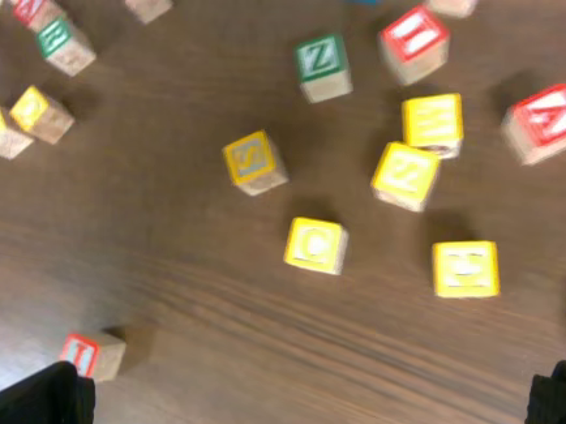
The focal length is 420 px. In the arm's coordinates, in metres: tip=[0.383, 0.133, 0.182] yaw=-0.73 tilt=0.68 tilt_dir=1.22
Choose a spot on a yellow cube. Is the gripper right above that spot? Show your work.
Yellow cube: pixel (464, 258)
Where the gripper would land: (374, 344)
Error right in the picture ≈ 0.056 m
Error up in the picture ≈ 0.050 m
Picture right, in the arm's axes = (cos(yaw), sin(yaw)) = (cos(-0.73), sin(-0.73)) = (0.745, -0.667)
Picture up, in the arm's axes = (-sin(yaw), cos(yaw)) = (0.667, 0.745)
Move = error right × picture right + error up × picture up = 0.056 × (0.745, -0.667) + 0.050 × (0.667, 0.745) = (0.075, 0.000) m
Goal = tip + move = (0.383, 0.133) + (0.075, 0.000) = (0.458, 0.133) m
Length of the move = √(0.075² + 0.000²) = 0.075 m
Lined up (within 0.02 m)? 0.075 ≥ 0.02, so no
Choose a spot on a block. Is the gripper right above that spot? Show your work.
Block: pixel (253, 157)
Where the gripper would land: (374, 344)
Error right in the picture ≈ -0.075 m
Error up in the picture ≈ 0.125 m
Picture right, in the arm's axes = (cos(yaw), sin(yaw)) = (cos(-0.73), sin(-0.73)) = (0.745, -0.667)
Picture up, in the arm's axes = (-sin(yaw), cos(yaw)) = (0.667, 0.745)
Move = error right × picture right + error up × picture up = -0.075 × (0.745, -0.667) + 0.125 × (0.667, 0.745) = (0.028, 0.143) m
Goal = tip + move = (0.383, 0.133) + (0.028, 0.143) = (0.411, 0.276) m
Length of the move = √(0.028² + 0.143²) = 0.146 m
Lined up (within 0.02 m)? 0.146 ≥ 0.02, so no
